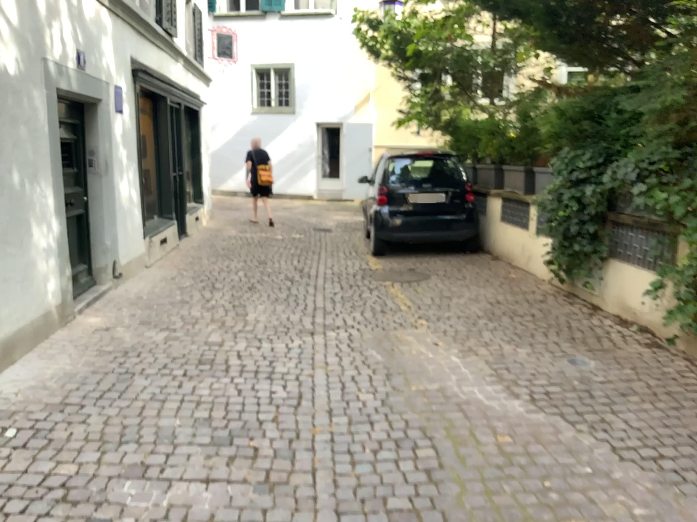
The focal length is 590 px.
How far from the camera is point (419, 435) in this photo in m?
3.04

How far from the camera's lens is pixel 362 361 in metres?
4.16

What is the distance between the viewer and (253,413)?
10.8 feet

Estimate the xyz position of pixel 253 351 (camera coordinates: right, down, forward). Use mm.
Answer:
(-665, 665, 4348)

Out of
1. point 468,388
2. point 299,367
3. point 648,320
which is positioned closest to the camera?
point 468,388

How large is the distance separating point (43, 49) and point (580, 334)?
15.5 feet

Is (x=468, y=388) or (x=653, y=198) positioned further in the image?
(x=653, y=198)

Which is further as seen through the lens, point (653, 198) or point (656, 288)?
point (656, 288)

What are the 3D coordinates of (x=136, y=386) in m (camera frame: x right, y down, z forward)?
(-1.26, 0.76, 3.58)

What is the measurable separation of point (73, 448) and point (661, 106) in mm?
4259

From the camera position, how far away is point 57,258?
4.62 meters

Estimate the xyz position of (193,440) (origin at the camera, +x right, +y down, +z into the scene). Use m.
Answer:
(-0.75, 0.90, 2.94)

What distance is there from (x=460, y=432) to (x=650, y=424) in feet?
3.40

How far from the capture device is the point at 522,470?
2.68 m

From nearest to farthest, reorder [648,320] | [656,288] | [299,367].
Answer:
[299,367] < [656,288] < [648,320]

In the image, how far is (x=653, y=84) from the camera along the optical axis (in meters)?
4.30

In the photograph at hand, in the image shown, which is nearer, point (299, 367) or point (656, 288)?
point (299, 367)

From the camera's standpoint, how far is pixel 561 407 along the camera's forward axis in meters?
3.33

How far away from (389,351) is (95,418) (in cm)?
210

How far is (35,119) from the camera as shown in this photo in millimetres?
4230

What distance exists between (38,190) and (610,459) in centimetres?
407

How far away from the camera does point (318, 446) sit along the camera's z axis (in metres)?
2.94

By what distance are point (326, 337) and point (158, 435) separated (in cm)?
194
